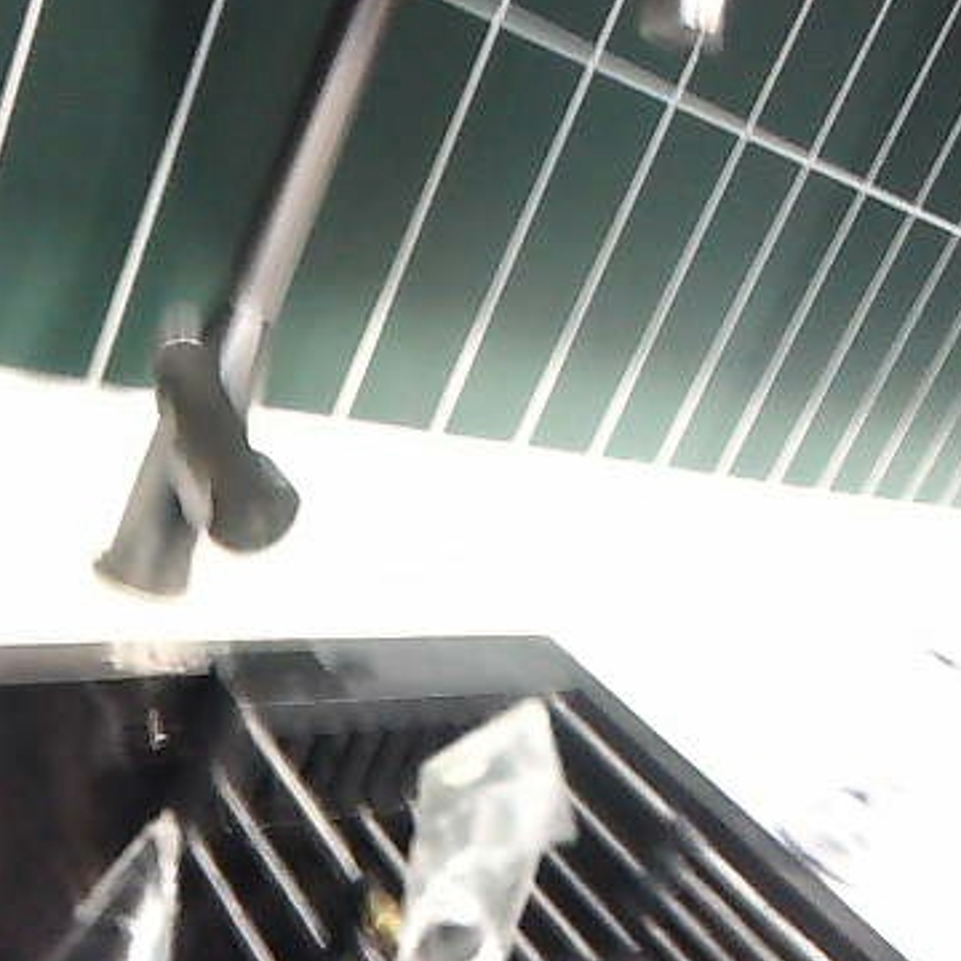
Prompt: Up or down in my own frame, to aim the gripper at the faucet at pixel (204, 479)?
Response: down

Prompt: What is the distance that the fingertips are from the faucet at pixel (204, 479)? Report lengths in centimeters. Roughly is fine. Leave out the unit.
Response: 39

